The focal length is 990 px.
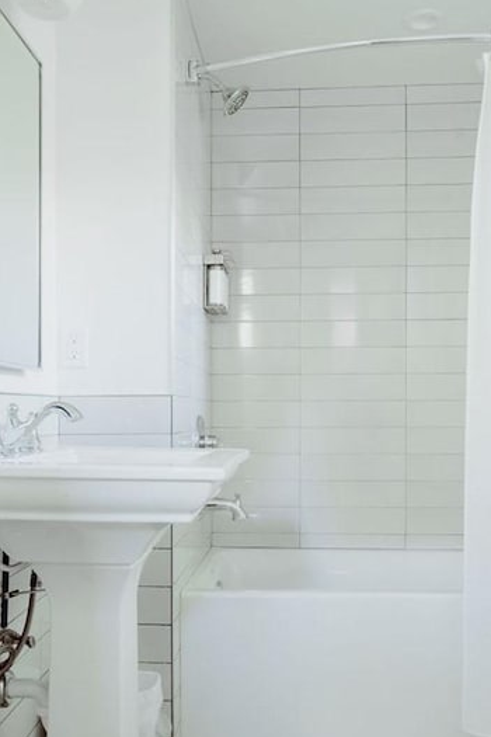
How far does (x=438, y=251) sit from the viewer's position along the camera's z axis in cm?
403

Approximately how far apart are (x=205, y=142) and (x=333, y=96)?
635mm

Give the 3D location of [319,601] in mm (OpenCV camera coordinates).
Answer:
(213, 676, 2877)

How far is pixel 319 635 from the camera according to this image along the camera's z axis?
2.87 metres

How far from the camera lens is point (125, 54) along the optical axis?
279 centimetres

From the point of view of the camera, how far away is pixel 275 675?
2.87 meters

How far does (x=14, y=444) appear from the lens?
209 centimetres

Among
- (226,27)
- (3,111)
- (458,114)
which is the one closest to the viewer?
(3,111)

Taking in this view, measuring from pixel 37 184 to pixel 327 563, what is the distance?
6.55ft

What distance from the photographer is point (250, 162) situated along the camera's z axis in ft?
13.3

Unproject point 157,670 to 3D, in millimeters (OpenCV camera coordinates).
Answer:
(-247, 851, 2762)

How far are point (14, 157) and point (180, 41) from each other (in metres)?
0.83

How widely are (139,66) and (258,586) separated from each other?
2020mm

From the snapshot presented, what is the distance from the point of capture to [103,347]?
109 inches

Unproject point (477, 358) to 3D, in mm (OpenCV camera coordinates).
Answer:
(611, -25, 2669)

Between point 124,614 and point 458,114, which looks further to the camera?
point 458,114

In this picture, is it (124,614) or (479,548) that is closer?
(124,614)

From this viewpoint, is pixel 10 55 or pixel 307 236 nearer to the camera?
pixel 10 55

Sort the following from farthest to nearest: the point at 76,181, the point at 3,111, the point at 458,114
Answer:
the point at 458,114 > the point at 76,181 > the point at 3,111

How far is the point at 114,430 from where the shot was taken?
2747mm

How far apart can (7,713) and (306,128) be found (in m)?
2.66

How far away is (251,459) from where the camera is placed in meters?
4.01

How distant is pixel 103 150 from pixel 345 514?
6.13ft
